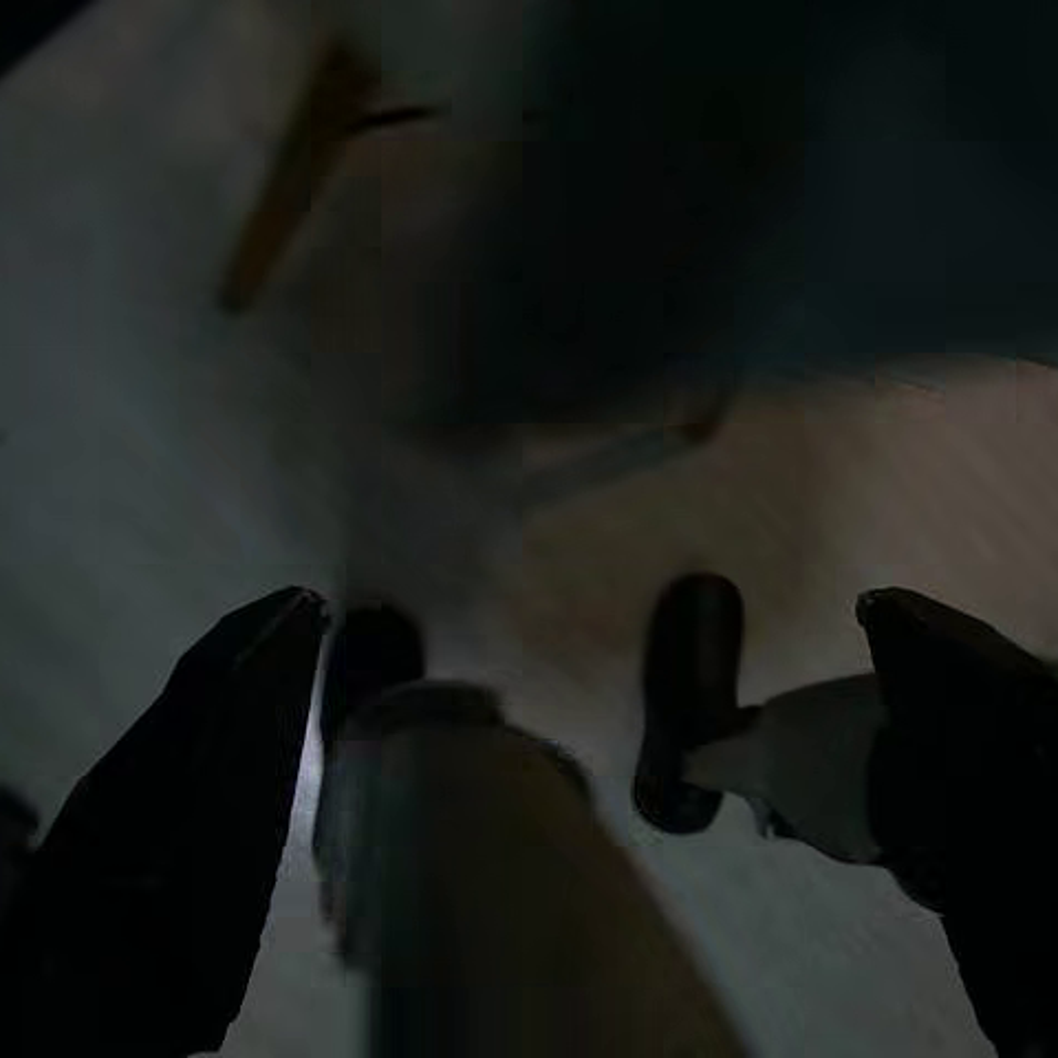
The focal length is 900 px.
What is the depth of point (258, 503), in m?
0.584
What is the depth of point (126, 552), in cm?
56.9
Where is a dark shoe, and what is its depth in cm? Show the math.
Pixel: (695, 627)
Opposite edges: (680, 831), (703, 574)
Span in pixels = √((703 − 680)² + (831 − 574)²) = 258 px
Real span ≈ 17.9 cm
Depth = focal length × real span / span in pixels = 900 × 17.9 / 258 = 62.4 cm
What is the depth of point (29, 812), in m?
0.541
